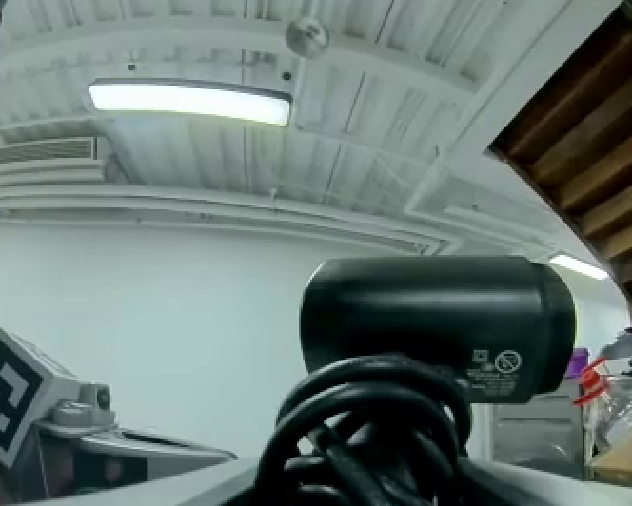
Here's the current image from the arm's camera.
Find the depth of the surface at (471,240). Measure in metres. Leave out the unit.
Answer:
2.795
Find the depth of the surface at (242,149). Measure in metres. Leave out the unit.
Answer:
2.368
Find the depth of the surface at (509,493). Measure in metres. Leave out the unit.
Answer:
0.047
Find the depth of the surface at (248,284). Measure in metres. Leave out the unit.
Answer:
2.609
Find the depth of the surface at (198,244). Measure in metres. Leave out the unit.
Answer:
2.684
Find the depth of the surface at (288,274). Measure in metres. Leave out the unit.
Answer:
2.712
